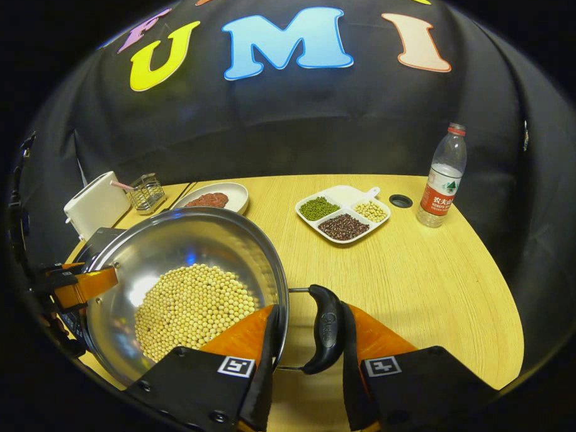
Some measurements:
Query: Please determine how far apart the table at (408, 274) and the spot at pixel (153, 151) are. (in inches) Answer in JSON.
Result: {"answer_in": 35.4}
Query: Is the spot at pixel (230, 351) or is the table at (408, 274) the farther one from the camera? Answer in JSON.
Result: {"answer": "table at (408, 274)"}
Query: If I'm looking through this camera, how far away is the spot at pixel (216, 253)? (in inches) Answer in JSON.
Result: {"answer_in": 9.7}
Query: If I'm looking through this camera, how far away is the spot at pixel (369, 342)? (in inches) Answer in JSON.
Result: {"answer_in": 3.1}
Query: If I'm looking through this camera, how far away is the spot at pixel (462, 195)? (in inches) Answer in JSON.
Result: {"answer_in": 19.9}
Query: Tell me how far into the scene the spot at pixel (170, 154) sits, measured from the camera. (in inches) Answer in JSON.
Result: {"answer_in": 25.5}
Query: Give me the range from the camera to the spot at pixel (337, 159). (in inches) Answer in JSON.
Result: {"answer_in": 22.6}
Query: i need the depth for the spot at pixel (153, 151)
(in inches) Answer in JSON.
Result: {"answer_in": 24.8}
